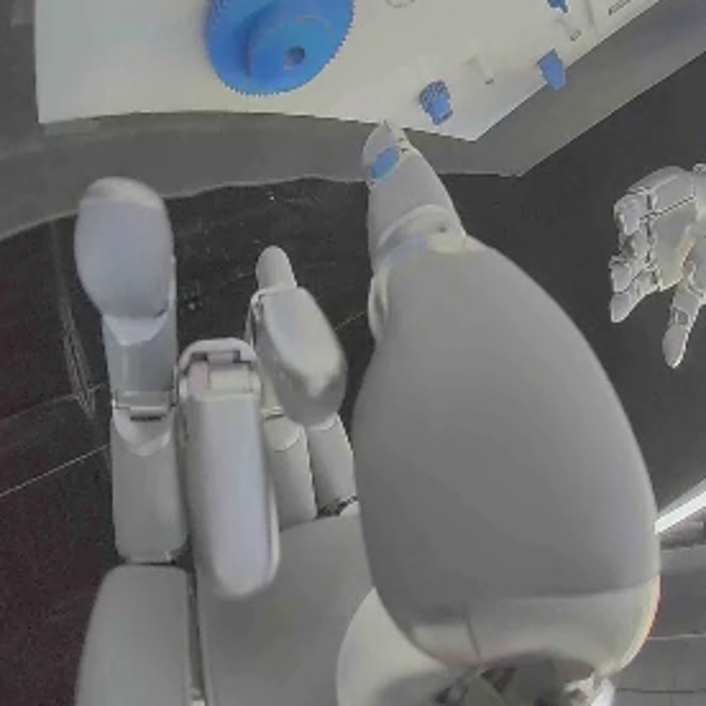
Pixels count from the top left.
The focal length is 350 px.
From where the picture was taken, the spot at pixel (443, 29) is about six inches away.
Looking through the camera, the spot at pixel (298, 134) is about eight inches away.
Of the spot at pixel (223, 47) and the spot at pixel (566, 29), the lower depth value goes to the spot at pixel (223, 47).
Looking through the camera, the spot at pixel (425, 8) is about six inches away.
